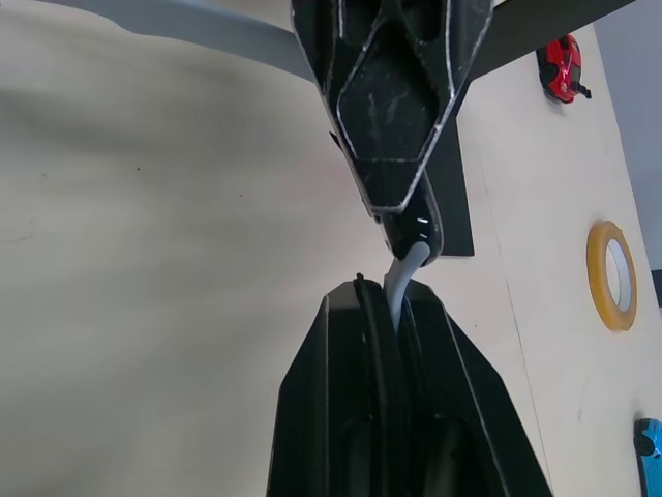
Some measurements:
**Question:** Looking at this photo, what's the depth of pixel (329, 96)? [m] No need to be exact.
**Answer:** Roughly 0.06 m from the viewpoint.

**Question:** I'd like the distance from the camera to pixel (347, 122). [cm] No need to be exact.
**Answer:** Its depth is about 6 cm.

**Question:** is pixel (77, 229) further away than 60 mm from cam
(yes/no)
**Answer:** yes

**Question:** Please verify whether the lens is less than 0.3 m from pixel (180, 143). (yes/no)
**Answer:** yes

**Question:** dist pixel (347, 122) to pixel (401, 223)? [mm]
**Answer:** Approximately 18 mm.

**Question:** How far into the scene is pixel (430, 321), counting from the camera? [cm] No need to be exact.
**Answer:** It's about 7 cm away.

